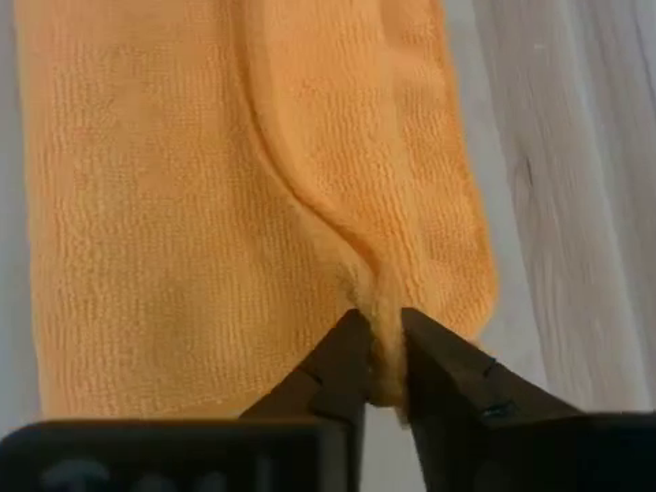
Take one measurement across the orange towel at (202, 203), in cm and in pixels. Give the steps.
Real span ≈ 14.0 cm
Endpoints: (30, 214), (475, 187)
Span in the image = √((475 - 30)² + (214 - 187)²) = 446 px
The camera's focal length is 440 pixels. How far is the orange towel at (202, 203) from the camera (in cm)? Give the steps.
Depth = focal length · real span / span in the image = 440 · 14.0 / 446 = 13.8 cm
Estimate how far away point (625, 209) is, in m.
0.18
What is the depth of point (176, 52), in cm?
13.9
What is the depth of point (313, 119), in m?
0.13
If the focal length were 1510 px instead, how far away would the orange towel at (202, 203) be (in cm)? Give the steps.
Depth = focal length · real span / span in the image = 1510 · 14.0 / 446 = 47.4 cm
